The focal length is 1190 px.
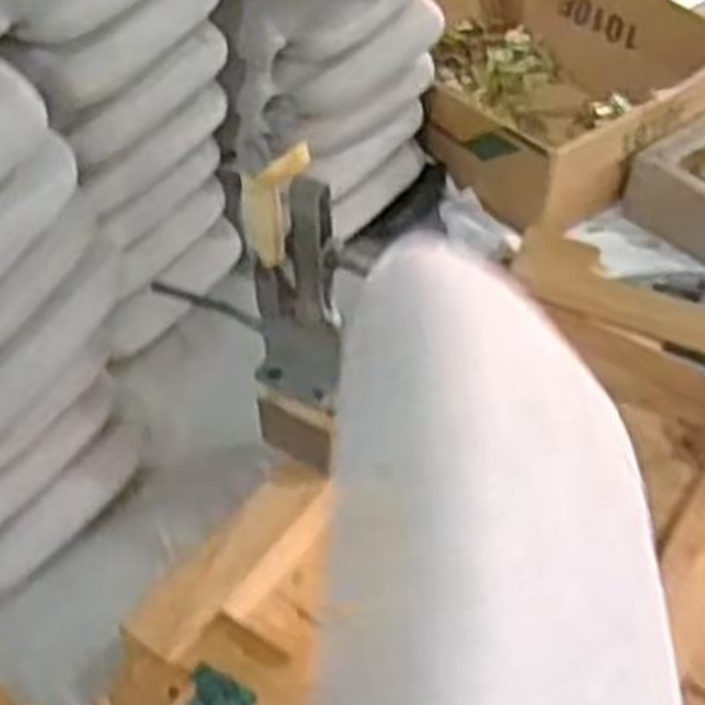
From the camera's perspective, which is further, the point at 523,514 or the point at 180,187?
the point at 180,187

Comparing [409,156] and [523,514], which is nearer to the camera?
[523,514]

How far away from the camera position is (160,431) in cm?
97.5

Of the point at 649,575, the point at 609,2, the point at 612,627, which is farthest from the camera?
the point at 609,2

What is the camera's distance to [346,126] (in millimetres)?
1023

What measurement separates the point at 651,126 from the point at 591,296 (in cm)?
27.4

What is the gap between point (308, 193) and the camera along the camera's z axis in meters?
0.754

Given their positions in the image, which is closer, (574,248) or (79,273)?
(79,273)

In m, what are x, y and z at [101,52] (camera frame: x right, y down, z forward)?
(-0.179, -0.214, 0.827)

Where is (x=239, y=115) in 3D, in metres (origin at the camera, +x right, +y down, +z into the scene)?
(-0.098, -0.205, 1.014)

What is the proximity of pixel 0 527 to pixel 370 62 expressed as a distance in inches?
19.58

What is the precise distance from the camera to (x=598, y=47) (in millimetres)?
1353

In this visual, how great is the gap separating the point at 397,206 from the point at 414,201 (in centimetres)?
2.5

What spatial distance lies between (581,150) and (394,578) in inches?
34.45

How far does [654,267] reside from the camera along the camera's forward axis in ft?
3.613

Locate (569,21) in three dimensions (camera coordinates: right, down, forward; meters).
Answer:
(0.254, -0.386, 1.376)

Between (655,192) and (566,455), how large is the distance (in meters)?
0.784

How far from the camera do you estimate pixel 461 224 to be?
114.5 centimetres

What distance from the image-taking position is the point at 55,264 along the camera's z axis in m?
0.767

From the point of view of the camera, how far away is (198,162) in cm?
100.9

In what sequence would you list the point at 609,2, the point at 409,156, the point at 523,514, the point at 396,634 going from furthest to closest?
the point at 609,2 → the point at 409,156 → the point at 523,514 → the point at 396,634

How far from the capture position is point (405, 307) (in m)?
0.379

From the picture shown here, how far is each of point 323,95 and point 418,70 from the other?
0.160m
